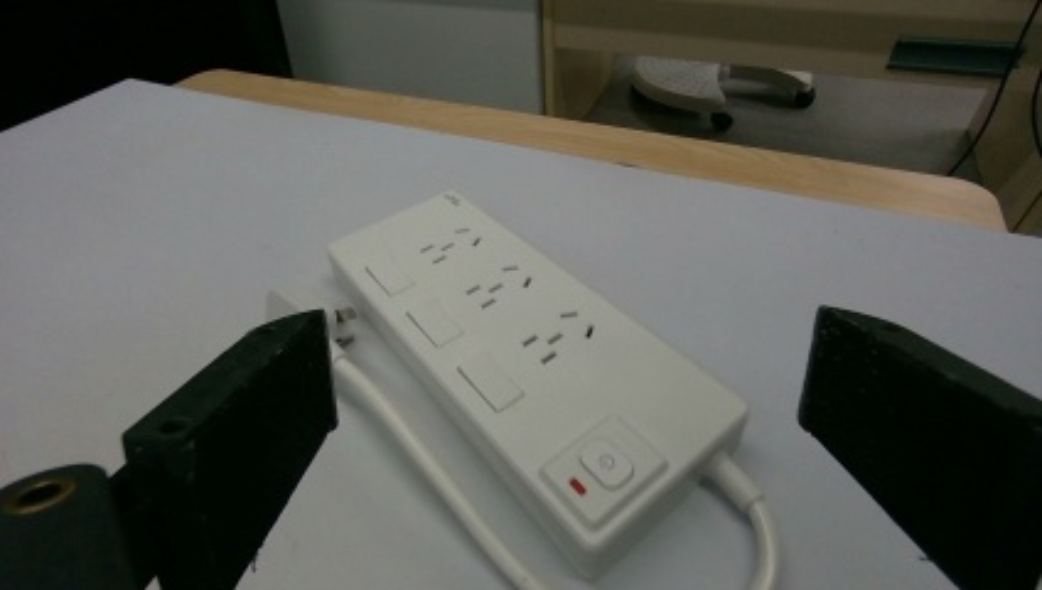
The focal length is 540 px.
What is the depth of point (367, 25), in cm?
161.4
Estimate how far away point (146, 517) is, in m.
0.06
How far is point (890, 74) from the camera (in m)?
1.20
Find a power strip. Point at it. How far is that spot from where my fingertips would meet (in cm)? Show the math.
Where the fingertips would meet: pixel (562, 325), depth ≈ 11.2 cm
Power strip: pixel (598, 421), depth ≈ 20.1 cm
Ahead = object depth - fingertip depth = 20.1 - 11.2 = 8.9 cm
Right of the fingertips ≈ 2.1 cm
Down from the fingertips ≈ 4.1 cm
Straight-line distance = sqrt(ahead^2 + right^2 + down^2) = sqrt(8.9^2 + 2.1^2 + 4.1^2) = 10.0 cm
